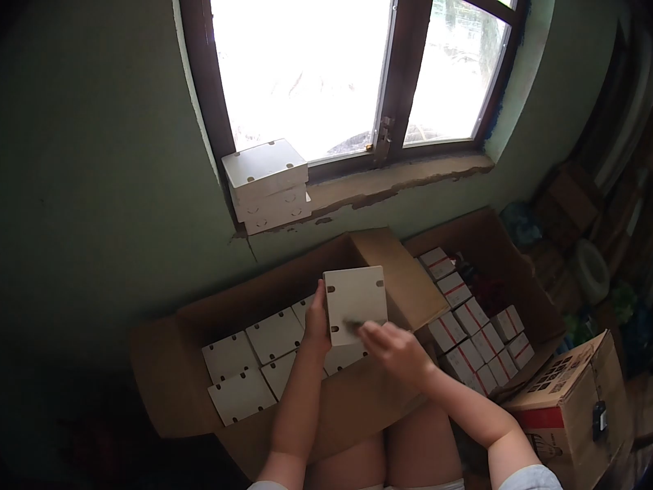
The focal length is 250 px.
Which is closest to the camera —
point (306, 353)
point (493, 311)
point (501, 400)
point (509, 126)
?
point (306, 353)

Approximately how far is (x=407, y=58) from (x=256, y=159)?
0.366 meters

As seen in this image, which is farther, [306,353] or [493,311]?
[493,311]

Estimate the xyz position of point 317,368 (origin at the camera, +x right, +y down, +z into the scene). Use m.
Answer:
(-0.016, 0.222, 0.413)

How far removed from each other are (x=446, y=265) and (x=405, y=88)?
0.693 meters

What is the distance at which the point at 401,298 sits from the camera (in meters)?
0.525

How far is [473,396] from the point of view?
12.02 inches

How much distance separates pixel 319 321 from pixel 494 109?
787mm

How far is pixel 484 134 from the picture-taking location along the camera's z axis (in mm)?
651

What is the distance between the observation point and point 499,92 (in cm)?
52.4

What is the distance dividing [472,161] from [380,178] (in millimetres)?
346

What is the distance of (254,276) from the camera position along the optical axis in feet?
1.810

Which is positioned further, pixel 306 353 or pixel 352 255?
pixel 352 255

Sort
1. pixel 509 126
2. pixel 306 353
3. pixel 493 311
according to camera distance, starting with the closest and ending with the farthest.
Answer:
pixel 306 353 → pixel 509 126 → pixel 493 311

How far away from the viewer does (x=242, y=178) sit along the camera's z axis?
388 mm

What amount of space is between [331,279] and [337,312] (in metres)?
0.058

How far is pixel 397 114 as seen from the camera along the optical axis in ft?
1.696

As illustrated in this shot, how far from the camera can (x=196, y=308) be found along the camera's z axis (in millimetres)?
507

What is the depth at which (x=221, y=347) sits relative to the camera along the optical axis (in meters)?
0.562

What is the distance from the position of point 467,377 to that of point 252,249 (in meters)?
0.768

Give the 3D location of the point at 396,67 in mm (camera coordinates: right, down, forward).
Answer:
(139, -358, 401)

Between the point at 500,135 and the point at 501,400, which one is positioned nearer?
the point at 501,400

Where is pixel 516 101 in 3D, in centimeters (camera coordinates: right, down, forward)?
(57.7, -44.1, 50.8)
